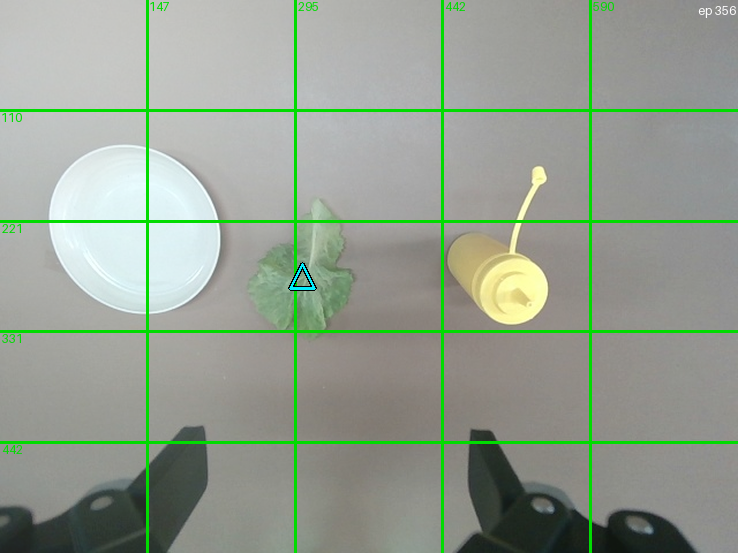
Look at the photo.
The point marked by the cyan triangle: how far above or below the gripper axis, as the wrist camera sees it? 0.7 inches up
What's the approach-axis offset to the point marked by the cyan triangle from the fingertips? 15.2 inches
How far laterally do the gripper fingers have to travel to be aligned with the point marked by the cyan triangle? 2.7 inches left
